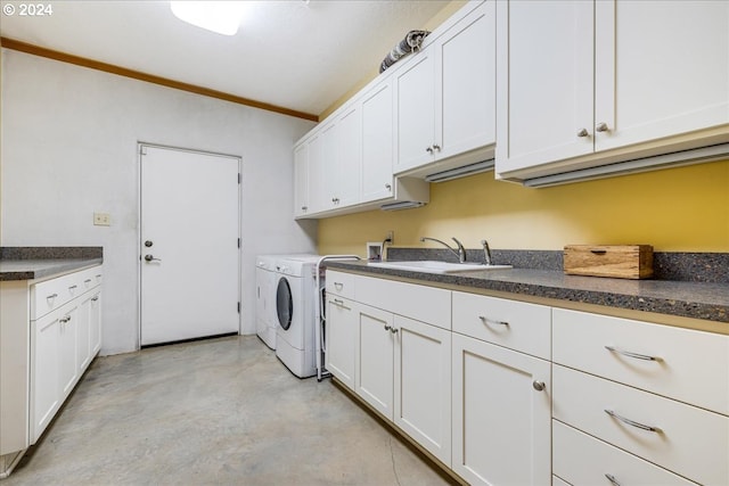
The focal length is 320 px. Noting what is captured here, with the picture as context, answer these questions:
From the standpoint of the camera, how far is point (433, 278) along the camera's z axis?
134cm

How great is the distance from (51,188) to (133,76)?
121 cm

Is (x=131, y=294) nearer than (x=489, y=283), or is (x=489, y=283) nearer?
(x=489, y=283)

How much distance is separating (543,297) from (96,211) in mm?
3456

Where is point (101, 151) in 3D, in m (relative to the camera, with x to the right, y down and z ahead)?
(-2.33, -0.81, 2.83)

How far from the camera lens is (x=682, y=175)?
3.76 ft

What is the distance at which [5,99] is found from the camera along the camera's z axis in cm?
252

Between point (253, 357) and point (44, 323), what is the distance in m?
1.51

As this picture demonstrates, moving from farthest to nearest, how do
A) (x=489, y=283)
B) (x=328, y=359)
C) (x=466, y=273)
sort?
(x=328, y=359) → (x=466, y=273) → (x=489, y=283)

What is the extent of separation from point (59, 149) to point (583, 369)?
3.80 meters

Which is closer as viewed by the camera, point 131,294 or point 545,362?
point 545,362

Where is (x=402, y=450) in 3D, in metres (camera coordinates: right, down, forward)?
(0.19, 1.01, 1.55)

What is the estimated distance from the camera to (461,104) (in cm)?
160

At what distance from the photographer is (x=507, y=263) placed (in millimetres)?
1722

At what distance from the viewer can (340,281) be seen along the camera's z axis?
2.08m

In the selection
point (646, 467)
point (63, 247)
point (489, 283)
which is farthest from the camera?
point (63, 247)

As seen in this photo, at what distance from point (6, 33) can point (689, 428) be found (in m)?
4.36

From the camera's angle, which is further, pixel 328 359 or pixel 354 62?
pixel 354 62

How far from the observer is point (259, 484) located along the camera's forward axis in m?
1.34

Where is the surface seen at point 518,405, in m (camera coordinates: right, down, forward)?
(0.50, 0.53, 1.04)

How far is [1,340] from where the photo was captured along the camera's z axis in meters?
1.37

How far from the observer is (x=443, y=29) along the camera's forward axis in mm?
1677

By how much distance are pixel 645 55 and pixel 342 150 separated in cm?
201
